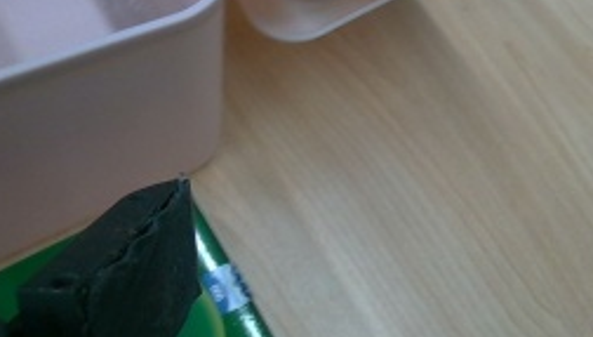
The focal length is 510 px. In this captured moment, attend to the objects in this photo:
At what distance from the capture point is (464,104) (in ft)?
1.021

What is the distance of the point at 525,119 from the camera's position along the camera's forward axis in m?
0.312

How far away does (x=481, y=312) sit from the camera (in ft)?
0.856

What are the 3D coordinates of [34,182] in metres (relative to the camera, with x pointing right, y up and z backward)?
(-0.098, -0.005, -0.205)

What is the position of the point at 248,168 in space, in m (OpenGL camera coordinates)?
(-0.025, 0.000, -0.279)

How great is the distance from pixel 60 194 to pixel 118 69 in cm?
7.8

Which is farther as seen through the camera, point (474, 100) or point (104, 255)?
point (474, 100)

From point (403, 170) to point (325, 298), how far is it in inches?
3.35

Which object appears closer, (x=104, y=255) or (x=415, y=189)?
(x=104, y=255)

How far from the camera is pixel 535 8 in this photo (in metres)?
0.351

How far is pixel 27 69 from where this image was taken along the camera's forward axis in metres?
0.152

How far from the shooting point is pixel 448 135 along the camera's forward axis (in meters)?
0.301

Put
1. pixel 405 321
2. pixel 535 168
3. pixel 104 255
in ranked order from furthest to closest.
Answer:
pixel 535 168
pixel 405 321
pixel 104 255

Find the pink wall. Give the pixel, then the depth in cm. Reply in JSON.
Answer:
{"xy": [36, 126], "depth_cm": 17.6}

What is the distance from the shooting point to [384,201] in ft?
0.917

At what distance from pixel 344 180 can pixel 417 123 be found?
0.196ft

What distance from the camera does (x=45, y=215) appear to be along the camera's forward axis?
232 millimetres

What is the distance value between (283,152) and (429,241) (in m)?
0.094
